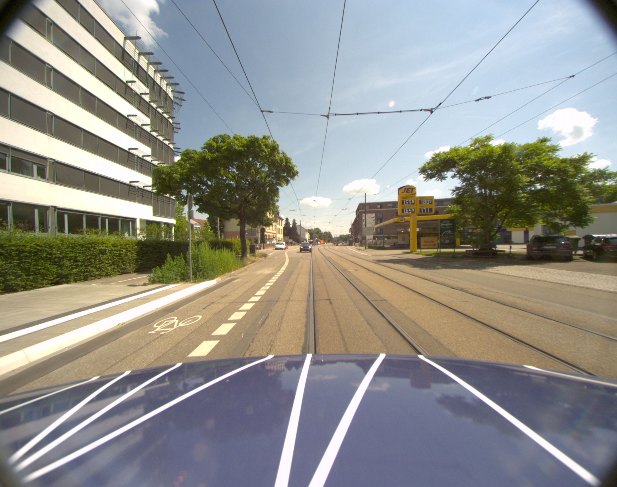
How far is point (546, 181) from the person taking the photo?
14.7 meters

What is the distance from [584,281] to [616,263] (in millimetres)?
7243

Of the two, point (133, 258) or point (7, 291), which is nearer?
point (7, 291)

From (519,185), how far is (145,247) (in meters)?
21.0

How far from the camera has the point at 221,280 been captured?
9.63m

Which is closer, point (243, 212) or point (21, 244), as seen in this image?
point (21, 244)

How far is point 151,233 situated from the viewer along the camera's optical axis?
66.4 feet

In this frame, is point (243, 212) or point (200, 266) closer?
point (200, 266)

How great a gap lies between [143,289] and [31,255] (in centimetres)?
320

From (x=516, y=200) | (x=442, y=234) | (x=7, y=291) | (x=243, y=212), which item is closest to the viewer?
(x=7, y=291)

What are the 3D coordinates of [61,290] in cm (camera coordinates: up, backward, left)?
(-157, -758, 869)

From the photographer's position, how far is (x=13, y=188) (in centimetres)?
1233

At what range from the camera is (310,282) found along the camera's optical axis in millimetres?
8659

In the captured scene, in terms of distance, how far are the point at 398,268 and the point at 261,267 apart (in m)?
8.84

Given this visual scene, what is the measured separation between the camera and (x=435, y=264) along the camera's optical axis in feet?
46.8

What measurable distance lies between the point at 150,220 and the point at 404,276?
25.1 meters

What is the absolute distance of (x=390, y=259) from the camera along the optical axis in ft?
60.9

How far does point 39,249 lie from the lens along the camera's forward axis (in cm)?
711

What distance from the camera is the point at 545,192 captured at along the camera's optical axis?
16.6 meters

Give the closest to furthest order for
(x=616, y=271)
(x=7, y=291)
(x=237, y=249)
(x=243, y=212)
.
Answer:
(x=7, y=291)
(x=616, y=271)
(x=243, y=212)
(x=237, y=249)

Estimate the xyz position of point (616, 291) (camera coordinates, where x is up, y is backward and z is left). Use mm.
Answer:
(-1367, -6505, -9212)

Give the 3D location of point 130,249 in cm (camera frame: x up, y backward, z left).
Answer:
(-19, -1074, 888)

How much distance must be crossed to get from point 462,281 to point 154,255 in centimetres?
1535
